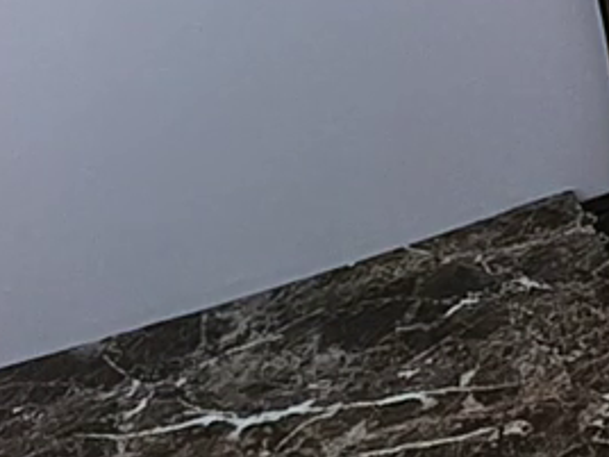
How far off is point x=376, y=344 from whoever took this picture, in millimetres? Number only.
543
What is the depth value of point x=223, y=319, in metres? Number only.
0.635
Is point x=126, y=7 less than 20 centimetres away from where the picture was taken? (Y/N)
N
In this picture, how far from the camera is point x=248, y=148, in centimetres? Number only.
58.6
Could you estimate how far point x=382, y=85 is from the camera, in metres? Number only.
0.559
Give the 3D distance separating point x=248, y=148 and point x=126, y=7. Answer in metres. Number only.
0.140
